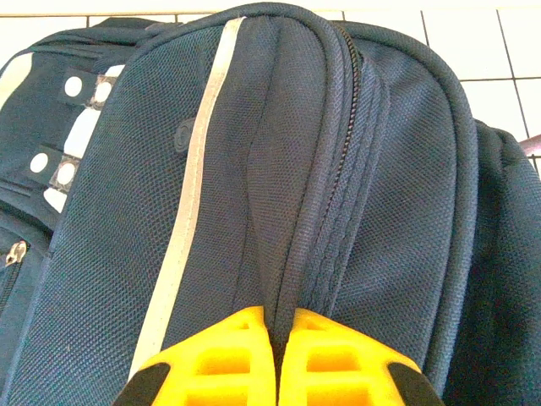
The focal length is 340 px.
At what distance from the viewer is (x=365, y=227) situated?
10.4 cm

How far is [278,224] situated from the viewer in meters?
0.091

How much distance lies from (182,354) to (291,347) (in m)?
0.022

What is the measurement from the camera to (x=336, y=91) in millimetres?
91

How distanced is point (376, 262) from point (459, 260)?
0.072 feet

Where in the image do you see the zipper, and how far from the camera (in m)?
(351, 128), 0.093 m

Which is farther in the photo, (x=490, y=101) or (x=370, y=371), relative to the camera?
(x=490, y=101)

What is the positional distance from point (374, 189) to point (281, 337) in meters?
0.056

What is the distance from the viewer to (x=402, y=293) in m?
0.094

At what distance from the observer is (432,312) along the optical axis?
0.293 ft

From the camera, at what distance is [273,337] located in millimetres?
76

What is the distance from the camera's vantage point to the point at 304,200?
0.282ft

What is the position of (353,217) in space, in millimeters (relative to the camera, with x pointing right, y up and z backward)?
(24, -4, -95)

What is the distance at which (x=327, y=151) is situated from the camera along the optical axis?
8.7 cm

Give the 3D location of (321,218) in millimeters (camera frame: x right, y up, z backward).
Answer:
(14, -4, -89)

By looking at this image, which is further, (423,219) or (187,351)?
(423,219)

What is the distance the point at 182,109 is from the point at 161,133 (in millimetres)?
13
